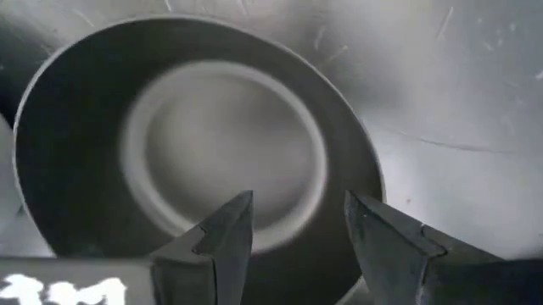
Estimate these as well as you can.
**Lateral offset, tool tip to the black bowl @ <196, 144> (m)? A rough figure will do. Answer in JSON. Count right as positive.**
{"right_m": -0.06}

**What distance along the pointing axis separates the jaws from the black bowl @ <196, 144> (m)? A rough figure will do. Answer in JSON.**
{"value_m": 0.07}

